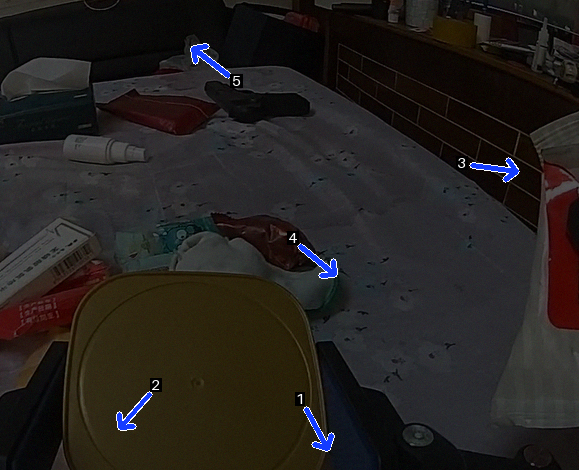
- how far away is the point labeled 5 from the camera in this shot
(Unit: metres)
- About 1.390 metres
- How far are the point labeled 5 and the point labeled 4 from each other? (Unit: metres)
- About 1.338 metres
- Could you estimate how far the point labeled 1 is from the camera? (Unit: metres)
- About 0.098 metres
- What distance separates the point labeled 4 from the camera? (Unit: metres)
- About 0.287 metres
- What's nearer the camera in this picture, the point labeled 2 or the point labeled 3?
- The point labeled 2
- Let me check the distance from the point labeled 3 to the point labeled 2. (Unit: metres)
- About 0.882 metres
